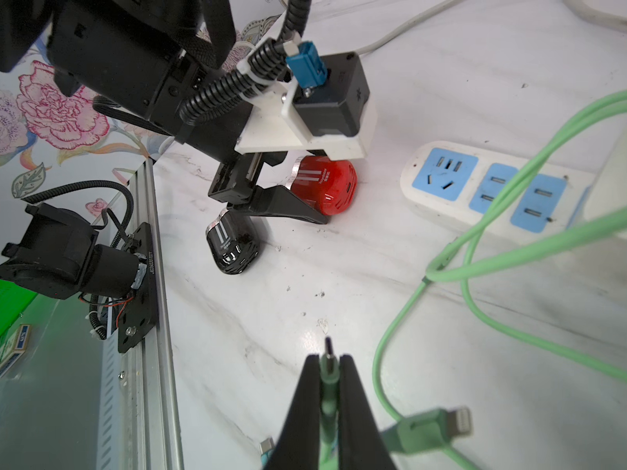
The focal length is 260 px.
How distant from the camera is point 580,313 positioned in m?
0.14

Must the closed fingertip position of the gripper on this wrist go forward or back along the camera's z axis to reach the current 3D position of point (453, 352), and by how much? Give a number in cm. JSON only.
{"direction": "forward", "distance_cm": 6.7}

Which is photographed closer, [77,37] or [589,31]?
[77,37]

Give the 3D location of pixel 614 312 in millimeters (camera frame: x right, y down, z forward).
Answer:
(157, 38, 129)

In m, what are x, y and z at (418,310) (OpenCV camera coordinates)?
(0.075, 0.049, 0.184)

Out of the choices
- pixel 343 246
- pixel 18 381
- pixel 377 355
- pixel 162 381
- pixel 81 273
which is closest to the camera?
pixel 377 355

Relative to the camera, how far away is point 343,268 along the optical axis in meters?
0.23

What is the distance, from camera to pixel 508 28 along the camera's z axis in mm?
218

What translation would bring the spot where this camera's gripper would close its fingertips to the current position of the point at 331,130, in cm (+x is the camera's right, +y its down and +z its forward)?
(0.4, -10.0, 4.4)

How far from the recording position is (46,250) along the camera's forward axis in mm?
309

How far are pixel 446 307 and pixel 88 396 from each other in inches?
18.86

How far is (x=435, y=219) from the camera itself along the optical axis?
198 mm

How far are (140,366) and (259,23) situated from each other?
60.2cm

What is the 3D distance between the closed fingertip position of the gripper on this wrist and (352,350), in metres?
0.11

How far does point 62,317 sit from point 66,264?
1.047ft

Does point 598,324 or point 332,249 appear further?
point 332,249

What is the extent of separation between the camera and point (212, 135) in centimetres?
18.5

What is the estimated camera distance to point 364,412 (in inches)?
2.76

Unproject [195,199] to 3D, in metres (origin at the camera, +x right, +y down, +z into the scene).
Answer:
(-0.183, -0.052, 0.423)

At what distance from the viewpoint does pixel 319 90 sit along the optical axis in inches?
5.22

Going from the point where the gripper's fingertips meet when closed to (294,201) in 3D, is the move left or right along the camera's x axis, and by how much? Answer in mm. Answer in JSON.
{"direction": "left", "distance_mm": 21}

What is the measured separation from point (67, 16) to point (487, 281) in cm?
26.9

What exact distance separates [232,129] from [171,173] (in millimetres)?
389

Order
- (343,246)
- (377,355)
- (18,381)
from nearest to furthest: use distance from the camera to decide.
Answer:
(377,355)
(343,246)
(18,381)

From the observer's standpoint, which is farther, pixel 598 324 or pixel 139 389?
pixel 139 389

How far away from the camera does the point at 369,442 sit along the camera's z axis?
6.1cm

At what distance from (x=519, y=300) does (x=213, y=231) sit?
0.927 feet
